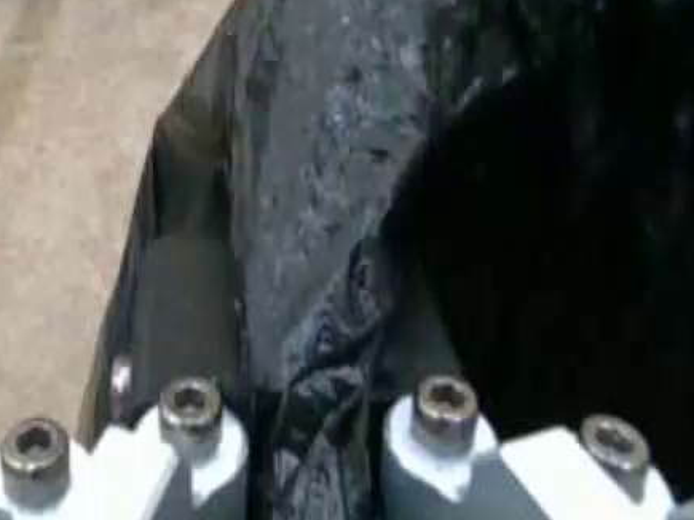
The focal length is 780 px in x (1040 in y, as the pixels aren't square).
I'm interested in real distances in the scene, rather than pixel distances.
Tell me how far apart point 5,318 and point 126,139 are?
18.5 centimetres

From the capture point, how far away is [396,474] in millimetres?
93

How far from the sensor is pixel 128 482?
0.260 ft

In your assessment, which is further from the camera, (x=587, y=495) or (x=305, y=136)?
(x=305, y=136)

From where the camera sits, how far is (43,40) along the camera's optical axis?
2.508ft

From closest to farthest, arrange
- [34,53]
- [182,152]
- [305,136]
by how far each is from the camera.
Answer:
[305,136] → [182,152] → [34,53]

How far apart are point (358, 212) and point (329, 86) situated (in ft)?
0.05

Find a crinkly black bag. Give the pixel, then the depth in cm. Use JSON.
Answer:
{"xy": [645, 69], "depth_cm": 16.7}

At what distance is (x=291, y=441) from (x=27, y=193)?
62.3 cm

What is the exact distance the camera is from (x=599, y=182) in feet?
0.58

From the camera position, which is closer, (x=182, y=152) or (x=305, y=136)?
(x=305, y=136)

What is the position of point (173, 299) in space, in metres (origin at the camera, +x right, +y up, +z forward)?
(-0.024, -0.004, 0.107)

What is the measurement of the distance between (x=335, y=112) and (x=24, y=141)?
0.65 metres

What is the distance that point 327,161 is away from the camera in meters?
0.11

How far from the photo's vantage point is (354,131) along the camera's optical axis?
10.8cm

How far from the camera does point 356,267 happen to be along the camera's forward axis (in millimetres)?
102

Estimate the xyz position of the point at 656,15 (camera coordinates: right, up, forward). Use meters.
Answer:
(0.058, 0.035, 0.161)

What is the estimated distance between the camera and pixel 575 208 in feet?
0.59
